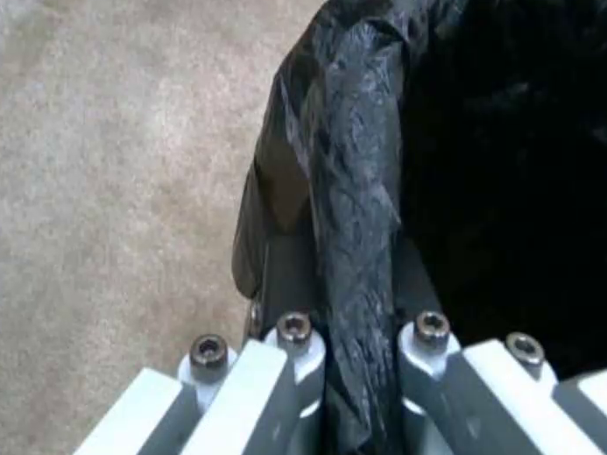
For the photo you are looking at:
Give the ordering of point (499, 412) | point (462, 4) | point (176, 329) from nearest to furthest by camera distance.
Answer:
point (499, 412), point (462, 4), point (176, 329)

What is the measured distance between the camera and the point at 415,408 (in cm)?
8.4

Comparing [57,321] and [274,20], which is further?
[274,20]

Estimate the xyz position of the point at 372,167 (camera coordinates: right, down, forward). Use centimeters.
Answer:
(1.6, -1.0, 9.8)

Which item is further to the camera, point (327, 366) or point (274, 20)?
point (274, 20)

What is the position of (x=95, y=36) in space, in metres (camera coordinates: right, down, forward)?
(-0.294, -0.204, 0.605)

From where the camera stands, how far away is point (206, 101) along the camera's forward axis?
2.084ft

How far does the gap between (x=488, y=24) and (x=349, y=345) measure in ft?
0.382

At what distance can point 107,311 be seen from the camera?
0.430 metres

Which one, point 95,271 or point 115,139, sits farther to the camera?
point 115,139

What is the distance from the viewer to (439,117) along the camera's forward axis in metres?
0.174

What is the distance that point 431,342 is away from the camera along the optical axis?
0.084 meters

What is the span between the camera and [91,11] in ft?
2.059

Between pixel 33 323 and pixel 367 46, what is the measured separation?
40.7 cm

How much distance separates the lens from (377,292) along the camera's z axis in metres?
0.091

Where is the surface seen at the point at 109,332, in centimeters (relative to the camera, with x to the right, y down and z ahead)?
(-19.1, 7.8, 42.2)

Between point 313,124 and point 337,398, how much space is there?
50mm

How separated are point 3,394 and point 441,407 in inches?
16.03

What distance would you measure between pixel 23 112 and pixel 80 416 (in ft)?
0.943

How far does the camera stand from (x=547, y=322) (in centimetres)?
22.7

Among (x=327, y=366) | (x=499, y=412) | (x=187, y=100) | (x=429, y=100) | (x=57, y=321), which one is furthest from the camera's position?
(x=187, y=100)

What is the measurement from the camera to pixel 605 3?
0.156 metres

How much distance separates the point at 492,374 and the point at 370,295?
2.7 centimetres
